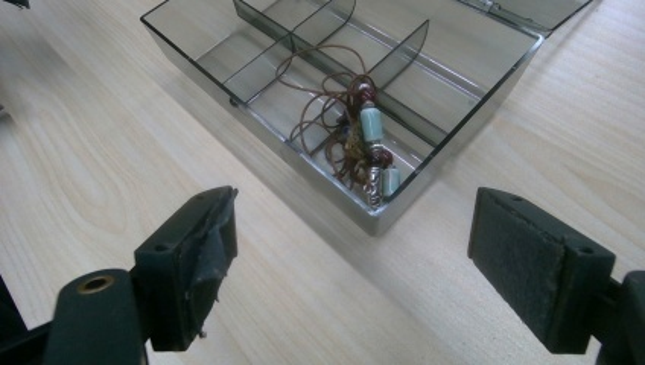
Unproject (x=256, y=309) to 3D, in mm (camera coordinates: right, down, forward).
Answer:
(-31, 61, 159)

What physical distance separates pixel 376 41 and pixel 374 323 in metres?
0.176

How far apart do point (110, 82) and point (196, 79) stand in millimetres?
85

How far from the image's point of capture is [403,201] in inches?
5.92

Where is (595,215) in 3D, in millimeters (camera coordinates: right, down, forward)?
(136, 16, 162)

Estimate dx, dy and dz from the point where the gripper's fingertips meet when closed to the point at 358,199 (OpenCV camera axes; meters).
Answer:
(0.005, -0.002, 0.016)

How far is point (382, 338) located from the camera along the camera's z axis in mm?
148

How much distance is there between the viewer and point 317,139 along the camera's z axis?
0.196 m

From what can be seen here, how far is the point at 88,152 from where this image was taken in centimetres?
21.1

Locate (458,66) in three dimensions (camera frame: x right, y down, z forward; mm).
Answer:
(87, -74, 207)

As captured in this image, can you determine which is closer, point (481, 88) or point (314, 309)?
point (314, 309)

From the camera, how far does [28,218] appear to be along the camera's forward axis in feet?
0.638

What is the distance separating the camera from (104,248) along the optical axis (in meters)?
0.181

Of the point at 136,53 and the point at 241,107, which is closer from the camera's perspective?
the point at 241,107

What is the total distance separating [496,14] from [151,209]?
21.2 centimetres

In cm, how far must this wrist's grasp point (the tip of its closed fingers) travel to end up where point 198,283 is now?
5.5

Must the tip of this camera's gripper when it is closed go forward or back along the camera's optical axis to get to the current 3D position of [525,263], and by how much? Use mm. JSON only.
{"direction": "back", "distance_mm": 38}

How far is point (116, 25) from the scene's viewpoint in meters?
0.263

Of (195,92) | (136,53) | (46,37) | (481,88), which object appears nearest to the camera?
(481,88)

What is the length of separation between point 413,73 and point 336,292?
0.141 m

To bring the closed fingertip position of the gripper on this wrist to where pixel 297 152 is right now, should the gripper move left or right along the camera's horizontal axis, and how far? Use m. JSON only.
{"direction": "left", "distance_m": 0.019}

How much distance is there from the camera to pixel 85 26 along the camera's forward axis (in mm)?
267

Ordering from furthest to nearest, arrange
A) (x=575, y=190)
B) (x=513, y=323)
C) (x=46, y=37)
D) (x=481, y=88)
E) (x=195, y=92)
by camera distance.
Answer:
(x=46, y=37) → (x=195, y=92) → (x=481, y=88) → (x=575, y=190) → (x=513, y=323)

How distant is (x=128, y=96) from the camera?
22.8 centimetres

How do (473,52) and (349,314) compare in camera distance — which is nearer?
(349,314)

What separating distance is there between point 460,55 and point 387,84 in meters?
0.052

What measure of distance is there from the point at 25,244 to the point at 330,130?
18.8 cm
